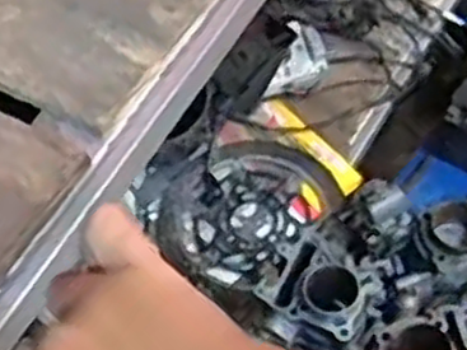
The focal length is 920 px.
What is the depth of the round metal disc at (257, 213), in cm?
126.5
